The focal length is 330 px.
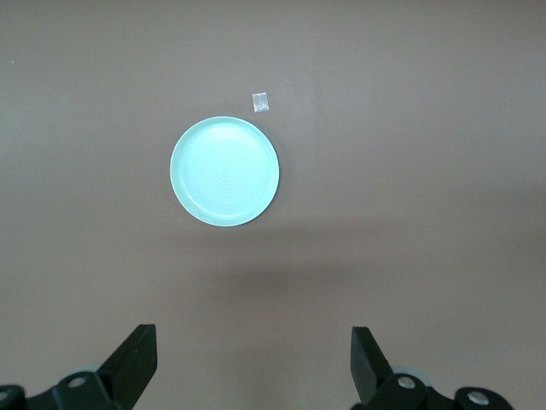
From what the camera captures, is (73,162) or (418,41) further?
(73,162)

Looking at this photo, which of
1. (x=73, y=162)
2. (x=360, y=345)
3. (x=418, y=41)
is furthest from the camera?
(x=73, y=162)

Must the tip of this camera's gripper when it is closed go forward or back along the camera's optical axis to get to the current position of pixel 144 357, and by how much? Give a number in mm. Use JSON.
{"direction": "back", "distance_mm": 27}

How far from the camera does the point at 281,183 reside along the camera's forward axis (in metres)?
0.57

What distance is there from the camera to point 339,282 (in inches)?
23.45

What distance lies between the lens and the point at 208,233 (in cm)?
58.9

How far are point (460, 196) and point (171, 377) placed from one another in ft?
2.06

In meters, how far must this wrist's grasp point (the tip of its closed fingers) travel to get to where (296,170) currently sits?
0.42

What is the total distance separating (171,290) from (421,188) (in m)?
0.48

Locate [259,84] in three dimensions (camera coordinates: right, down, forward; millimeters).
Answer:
(-26, -206, 546)

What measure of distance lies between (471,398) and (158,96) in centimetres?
57.7

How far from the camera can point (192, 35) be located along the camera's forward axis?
21.11 inches

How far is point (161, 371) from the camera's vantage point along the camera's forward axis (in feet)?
2.07

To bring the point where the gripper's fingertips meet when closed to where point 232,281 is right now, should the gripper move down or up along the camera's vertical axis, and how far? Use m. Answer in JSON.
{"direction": "down", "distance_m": 0.070}

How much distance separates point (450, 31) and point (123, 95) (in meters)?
0.55

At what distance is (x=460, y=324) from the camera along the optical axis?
603 mm

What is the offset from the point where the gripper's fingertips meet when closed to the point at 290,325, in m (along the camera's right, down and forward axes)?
(0.038, 0.154, 0.447)

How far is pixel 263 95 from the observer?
549 millimetres

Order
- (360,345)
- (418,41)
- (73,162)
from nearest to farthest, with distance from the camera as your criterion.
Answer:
(360,345) → (418,41) → (73,162)

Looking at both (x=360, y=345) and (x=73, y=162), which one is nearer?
(x=360, y=345)

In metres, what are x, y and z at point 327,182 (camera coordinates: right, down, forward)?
(0.088, -0.045, 0.569)

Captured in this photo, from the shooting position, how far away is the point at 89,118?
1.839 ft

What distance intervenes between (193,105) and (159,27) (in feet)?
0.44

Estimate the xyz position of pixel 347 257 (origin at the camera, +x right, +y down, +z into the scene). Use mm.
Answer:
(128, 87, 588)

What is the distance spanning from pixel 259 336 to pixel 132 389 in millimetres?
518

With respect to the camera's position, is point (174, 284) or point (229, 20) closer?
point (229, 20)

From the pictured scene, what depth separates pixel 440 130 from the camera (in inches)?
21.61
